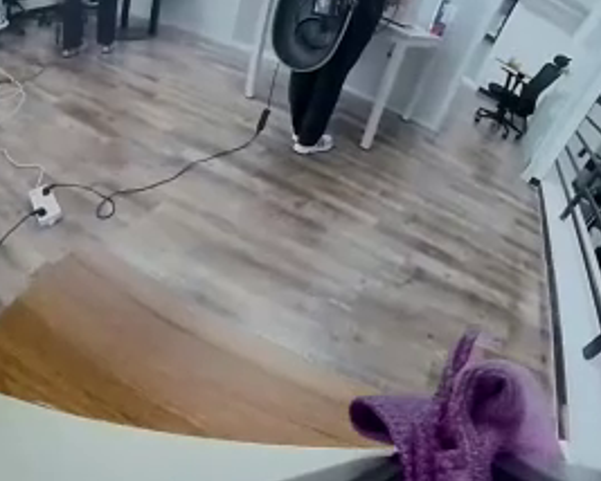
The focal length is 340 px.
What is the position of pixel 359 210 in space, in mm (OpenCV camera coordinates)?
(282, -155, 1715)

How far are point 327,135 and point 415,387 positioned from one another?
1612 millimetres

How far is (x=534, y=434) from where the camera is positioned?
0.078 metres

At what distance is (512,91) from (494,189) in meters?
2.052

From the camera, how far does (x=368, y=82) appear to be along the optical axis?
2.775 meters

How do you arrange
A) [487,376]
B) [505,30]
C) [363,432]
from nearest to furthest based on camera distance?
[487,376] < [363,432] < [505,30]

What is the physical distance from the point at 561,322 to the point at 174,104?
2592mm

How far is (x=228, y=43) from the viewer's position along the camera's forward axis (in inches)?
136.45

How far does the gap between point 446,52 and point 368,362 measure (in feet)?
8.269

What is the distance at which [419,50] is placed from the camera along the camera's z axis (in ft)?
8.227

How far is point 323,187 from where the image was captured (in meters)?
1.820

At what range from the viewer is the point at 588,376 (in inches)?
36.44

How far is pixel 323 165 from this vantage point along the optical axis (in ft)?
6.505

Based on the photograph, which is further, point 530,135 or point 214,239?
point 530,135

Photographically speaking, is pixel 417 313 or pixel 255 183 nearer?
pixel 417 313

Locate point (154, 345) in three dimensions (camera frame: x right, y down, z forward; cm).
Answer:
(-8.9, 5.8, 20.8)

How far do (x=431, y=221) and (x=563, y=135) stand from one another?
174.6 cm

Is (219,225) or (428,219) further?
(428,219)

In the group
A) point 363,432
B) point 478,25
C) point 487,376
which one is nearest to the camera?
point 487,376

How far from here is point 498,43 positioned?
3616 millimetres

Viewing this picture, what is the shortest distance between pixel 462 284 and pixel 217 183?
1.245 m

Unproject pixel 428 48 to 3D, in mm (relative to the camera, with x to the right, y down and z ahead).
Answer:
(886, -1575, 2472)

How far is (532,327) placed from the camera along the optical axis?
1.249 m
